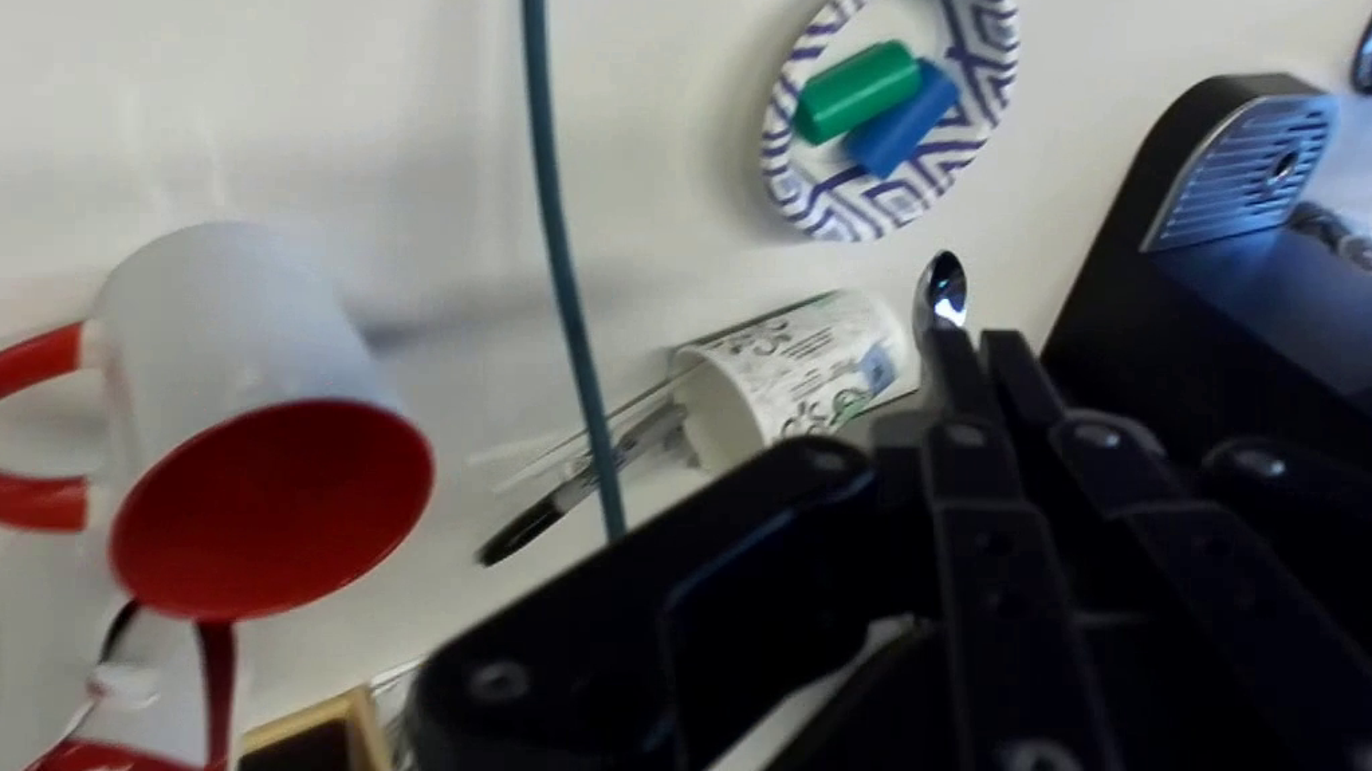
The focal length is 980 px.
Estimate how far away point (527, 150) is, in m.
0.40
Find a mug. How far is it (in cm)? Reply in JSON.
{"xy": [255, 494], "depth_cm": 31.4}
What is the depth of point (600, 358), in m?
0.50
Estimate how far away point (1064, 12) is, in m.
0.55
